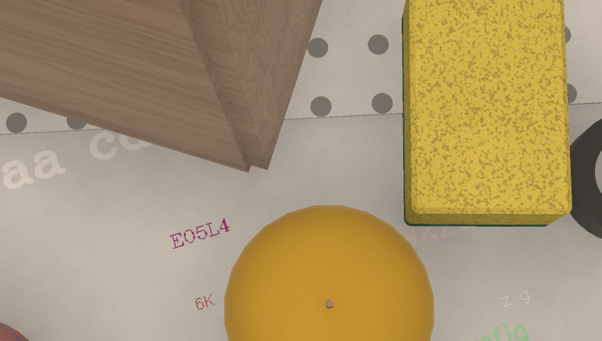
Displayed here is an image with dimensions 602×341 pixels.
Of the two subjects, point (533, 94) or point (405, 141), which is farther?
point (405, 141)

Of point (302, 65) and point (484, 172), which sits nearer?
point (484, 172)

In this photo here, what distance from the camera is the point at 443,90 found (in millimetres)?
383

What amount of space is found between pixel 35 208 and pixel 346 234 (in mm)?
146

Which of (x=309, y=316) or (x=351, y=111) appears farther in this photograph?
(x=351, y=111)

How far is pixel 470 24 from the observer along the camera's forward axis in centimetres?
38.8

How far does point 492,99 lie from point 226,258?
0.126 m

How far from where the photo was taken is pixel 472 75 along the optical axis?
1.260 ft

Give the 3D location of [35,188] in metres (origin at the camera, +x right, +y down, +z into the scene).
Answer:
(-0.112, 0.008, 0.422)

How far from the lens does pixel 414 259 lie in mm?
361

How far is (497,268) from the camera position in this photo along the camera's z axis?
412 millimetres

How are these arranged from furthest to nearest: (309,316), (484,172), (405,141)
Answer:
(405,141)
(484,172)
(309,316)

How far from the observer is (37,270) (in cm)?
41.6

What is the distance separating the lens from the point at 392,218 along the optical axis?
41.6 cm

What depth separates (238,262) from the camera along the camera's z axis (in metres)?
0.368

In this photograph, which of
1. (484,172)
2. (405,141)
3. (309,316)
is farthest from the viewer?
(405,141)

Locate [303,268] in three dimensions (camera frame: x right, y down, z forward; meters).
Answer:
(0.001, 0.034, 0.343)

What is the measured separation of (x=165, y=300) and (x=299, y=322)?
0.092 metres

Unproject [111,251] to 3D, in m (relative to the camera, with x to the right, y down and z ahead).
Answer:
(-0.079, 0.034, 0.417)

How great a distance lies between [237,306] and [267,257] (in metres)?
0.021

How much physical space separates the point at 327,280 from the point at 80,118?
140 mm

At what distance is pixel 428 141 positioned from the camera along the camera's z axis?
0.380 meters

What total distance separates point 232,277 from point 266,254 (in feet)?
0.066
